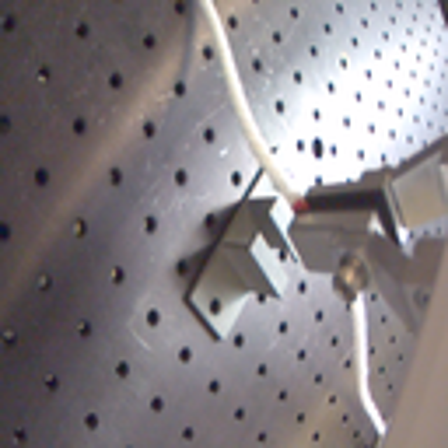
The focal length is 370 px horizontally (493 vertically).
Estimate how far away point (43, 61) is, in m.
0.144
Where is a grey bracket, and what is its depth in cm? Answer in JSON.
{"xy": [246, 260], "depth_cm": 18.4}
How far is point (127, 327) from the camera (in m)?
0.169
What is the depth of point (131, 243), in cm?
17.0
